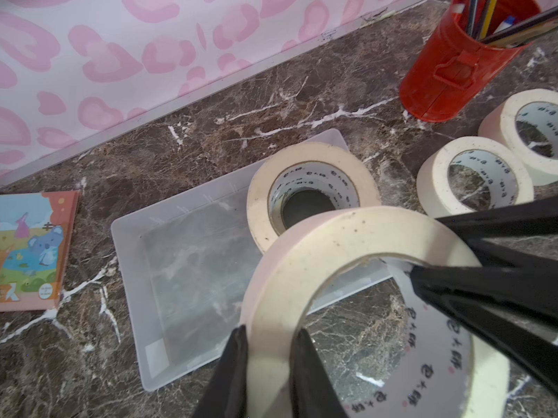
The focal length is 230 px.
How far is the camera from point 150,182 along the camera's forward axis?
0.333 m

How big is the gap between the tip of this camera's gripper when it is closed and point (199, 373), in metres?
0.234

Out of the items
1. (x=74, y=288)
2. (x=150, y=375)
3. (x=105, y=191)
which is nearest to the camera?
(x=150, y=375)

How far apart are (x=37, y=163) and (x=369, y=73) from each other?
1.751ft

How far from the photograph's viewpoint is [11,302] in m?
0.281

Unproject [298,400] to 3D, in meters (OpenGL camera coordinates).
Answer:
(0.006, -0.052, -0.068)

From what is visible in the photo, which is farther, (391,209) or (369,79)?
(369,79)

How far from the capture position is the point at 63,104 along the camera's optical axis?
1.025 ft

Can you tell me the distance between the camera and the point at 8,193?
0.331 metres

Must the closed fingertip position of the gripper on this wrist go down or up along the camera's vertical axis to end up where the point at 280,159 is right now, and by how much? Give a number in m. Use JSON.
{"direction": "up", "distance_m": 0.093}

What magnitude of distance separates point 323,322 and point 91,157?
1.304 feet

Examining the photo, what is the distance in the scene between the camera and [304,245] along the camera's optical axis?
0.084 metres

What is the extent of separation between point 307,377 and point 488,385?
80mm

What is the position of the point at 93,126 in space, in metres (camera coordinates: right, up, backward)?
(-0.289, 0.120, -0.354)

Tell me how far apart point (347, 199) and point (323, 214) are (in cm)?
14.0

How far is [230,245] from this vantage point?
306 mm

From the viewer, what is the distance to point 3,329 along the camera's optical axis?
282mm

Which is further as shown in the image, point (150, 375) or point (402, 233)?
point (150, 375)

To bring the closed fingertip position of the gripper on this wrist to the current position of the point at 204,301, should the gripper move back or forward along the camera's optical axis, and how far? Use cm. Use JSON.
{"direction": "forward", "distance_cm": 19.3}

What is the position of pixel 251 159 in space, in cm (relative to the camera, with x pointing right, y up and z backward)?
(-4.0, 6.8, -34.2)

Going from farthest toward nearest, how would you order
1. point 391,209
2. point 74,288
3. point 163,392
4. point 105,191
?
1. point 105,191
2. point 74,288
3. point 163,392
4. point 391,209

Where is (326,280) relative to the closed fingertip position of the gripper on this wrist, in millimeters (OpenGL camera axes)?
(20, 26, 11)

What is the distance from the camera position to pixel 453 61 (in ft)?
0.891

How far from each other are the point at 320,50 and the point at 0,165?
0.526 m

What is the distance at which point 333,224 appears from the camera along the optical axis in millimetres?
87

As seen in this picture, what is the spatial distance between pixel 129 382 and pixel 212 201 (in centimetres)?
22.0

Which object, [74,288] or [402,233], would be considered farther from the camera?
[74,288]
